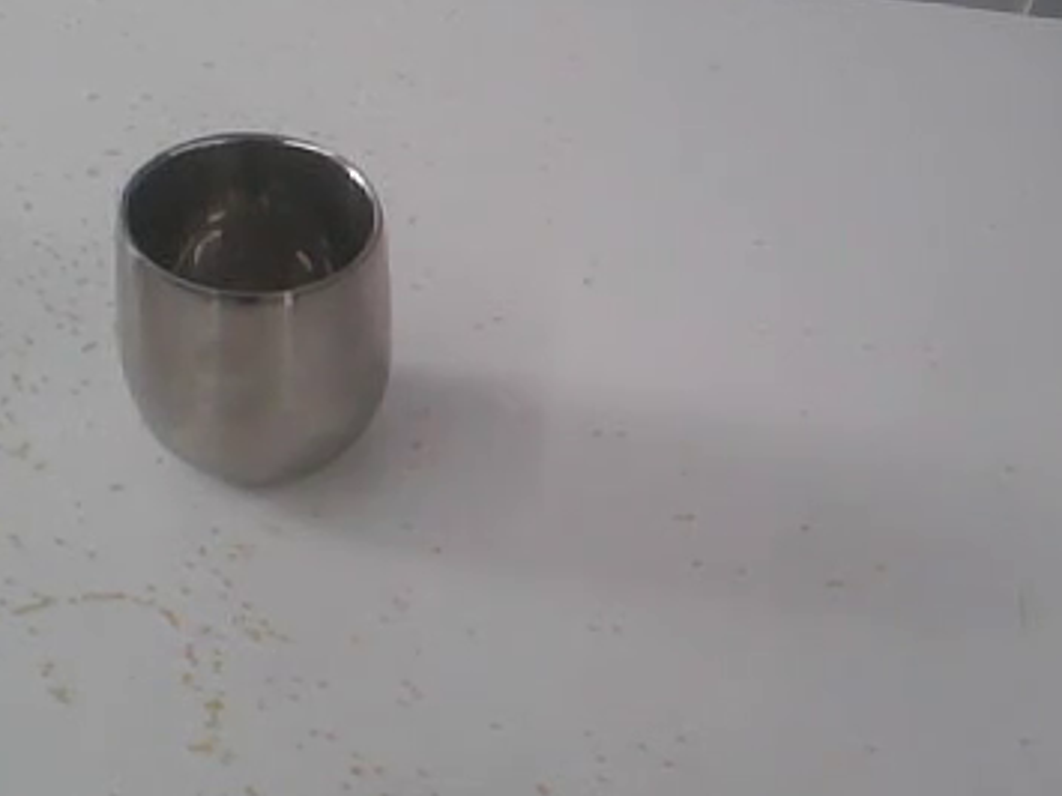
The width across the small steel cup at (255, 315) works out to 0.069 m.
